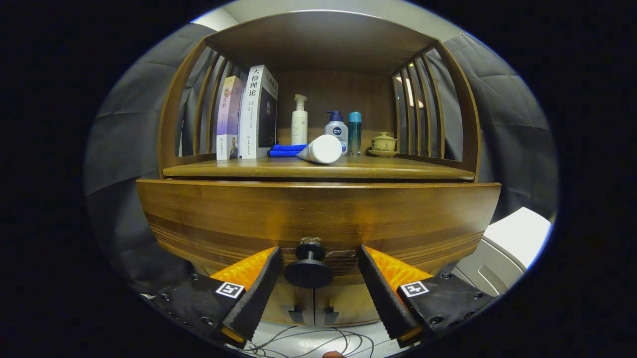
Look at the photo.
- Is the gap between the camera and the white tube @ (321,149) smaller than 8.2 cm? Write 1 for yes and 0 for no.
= 0
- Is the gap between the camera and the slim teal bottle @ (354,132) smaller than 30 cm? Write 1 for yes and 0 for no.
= 0
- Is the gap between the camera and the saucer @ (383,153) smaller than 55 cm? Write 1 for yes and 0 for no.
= 1
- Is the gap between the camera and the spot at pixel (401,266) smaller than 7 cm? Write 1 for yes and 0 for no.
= 0
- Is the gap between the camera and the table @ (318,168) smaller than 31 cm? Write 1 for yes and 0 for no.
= 1
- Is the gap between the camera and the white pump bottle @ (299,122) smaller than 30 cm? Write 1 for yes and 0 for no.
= 0
